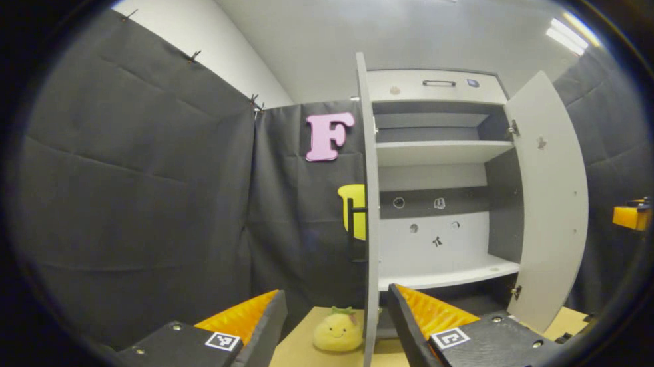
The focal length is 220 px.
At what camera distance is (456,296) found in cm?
59.6

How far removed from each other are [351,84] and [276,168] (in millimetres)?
1741

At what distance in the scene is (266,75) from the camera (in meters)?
1.924

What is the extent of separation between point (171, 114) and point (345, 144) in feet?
2.889

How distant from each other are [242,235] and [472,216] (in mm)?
1092

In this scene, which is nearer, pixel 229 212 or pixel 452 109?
pixel 452 109

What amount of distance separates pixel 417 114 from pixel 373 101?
185 mm

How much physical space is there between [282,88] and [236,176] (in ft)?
5.747

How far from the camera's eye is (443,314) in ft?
0.276

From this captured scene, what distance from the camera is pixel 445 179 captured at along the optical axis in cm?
73.1

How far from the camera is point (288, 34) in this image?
150.3cm

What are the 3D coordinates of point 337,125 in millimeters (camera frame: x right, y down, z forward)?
(59, -362, 1124)

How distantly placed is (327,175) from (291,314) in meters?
0.935

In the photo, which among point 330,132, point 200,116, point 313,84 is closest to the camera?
point 200,116

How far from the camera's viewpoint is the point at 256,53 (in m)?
1.743

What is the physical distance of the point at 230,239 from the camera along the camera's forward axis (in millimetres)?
933

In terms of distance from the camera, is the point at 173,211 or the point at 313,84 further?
the point at 313,84

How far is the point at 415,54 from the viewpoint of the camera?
1491 mm

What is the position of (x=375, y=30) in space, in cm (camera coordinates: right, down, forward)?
(39.5, -147.2, 132.0)

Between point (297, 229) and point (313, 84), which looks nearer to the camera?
point (297, 229)

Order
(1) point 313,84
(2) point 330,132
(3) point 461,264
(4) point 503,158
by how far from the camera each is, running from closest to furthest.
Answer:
1. (4) point 503,158
2. (3) point 461,264
3. (2) point 330,132
4. (1) point 313,84

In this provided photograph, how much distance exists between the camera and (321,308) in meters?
0.983

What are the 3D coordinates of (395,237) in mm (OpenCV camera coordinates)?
(259, 229, 748)
